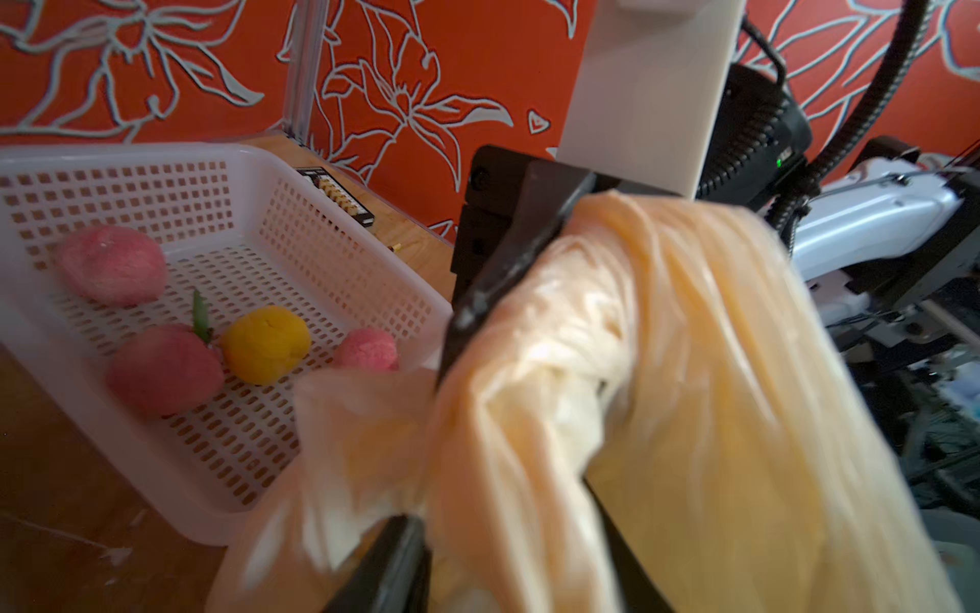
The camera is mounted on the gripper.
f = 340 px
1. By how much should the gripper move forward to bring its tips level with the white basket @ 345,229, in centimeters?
Close to 33.2 centimeters.
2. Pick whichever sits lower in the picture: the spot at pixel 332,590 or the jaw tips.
In the picture, the spot at pixel 332,590 appears lower than the jaw tips.
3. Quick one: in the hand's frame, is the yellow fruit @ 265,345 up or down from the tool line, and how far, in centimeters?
Move 8.5 centimeters down.
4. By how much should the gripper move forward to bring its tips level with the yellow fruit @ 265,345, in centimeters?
Close to 19.0 centimeters.
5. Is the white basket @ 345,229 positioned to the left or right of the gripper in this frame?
left
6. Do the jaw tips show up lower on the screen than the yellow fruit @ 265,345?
Yep.
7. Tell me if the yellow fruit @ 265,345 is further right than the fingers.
Nope
